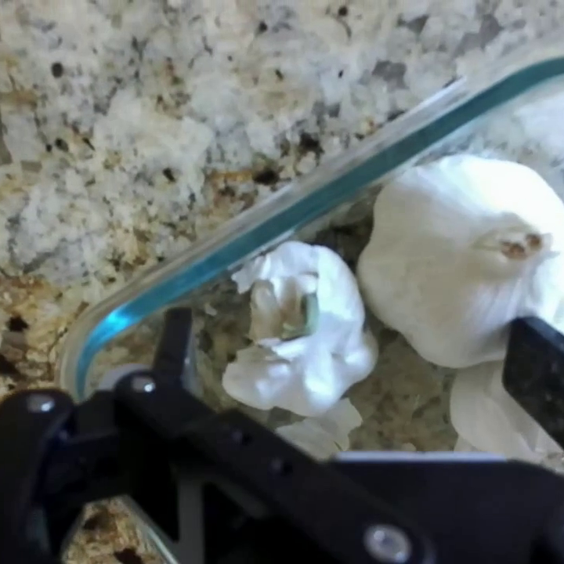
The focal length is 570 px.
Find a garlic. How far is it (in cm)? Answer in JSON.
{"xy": [466, 267], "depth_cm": 14.8}
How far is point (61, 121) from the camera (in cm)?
19.0
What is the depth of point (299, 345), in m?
0.156
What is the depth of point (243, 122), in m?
0.186
